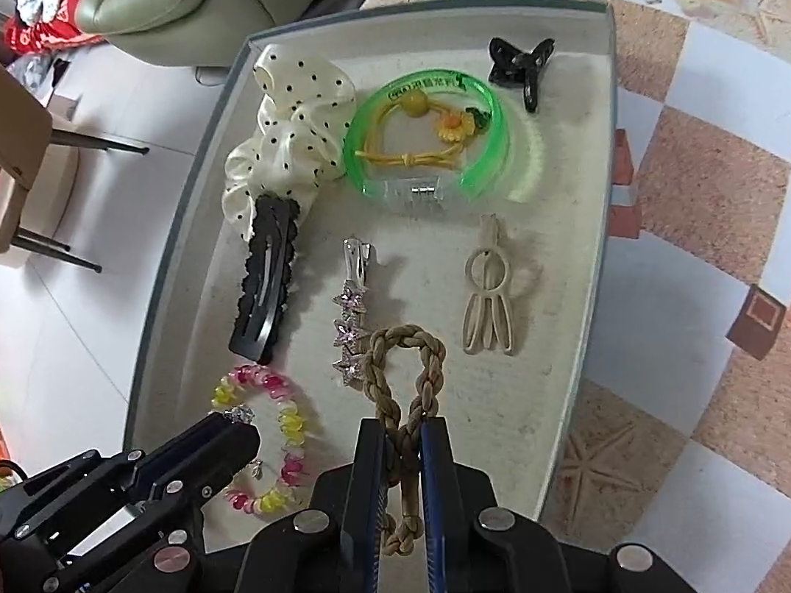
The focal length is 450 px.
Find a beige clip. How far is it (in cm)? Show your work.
Pixel: (490, 313)
Edge pixels: (483, 216), (488, 349)
Span in pixels = √((488 − 483)² + (349 − 216)²) = 133 px
Actual span ≈ 5.4 cm
Distance = focal length × actual span / span in pixels = 450 × 5.4 / 133 = 18.3 cm
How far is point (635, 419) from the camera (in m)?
0.151
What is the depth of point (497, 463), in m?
0.167
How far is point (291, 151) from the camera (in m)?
0.184
